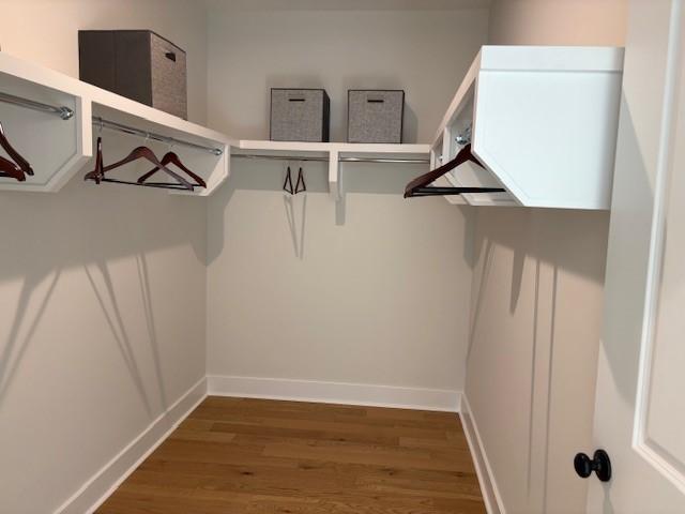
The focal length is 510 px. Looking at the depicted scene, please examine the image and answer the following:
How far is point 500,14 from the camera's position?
2.58 meters

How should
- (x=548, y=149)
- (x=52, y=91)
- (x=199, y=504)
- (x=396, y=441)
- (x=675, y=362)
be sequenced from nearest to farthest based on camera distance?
(x=675, y=362), (x=548, y=149), (x=52, y=91), (x=199, y=504), (x=396, y=441)

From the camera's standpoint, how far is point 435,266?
10.2ft

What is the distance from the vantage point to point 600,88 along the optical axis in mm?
1000

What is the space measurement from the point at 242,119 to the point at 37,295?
5.73ft

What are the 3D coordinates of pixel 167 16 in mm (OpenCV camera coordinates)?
(-891, -1223, 2621)

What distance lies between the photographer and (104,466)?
2201 mm

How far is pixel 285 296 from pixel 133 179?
48.8 inches

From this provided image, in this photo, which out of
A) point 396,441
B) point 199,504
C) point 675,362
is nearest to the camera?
point 675,362

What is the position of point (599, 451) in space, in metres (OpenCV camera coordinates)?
(0.49, 0.37, 0.98)

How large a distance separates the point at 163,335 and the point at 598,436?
225cm

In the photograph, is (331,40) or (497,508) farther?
(331,40)

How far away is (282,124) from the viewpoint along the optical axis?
279 centimetres

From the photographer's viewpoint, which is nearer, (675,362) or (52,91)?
(675,362)

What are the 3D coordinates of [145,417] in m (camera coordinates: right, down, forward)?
(-0.98, 0.79, 2.55)

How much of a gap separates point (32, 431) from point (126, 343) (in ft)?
2.03

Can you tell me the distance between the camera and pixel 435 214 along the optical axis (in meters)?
3.09

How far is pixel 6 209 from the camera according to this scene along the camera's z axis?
161 centimetres

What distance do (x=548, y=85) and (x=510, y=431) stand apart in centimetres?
141

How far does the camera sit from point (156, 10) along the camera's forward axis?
8.23 feet

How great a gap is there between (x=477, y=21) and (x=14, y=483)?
10.0ft

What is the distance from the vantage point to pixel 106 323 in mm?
2184

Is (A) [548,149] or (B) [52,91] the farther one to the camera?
(B) [52,91]
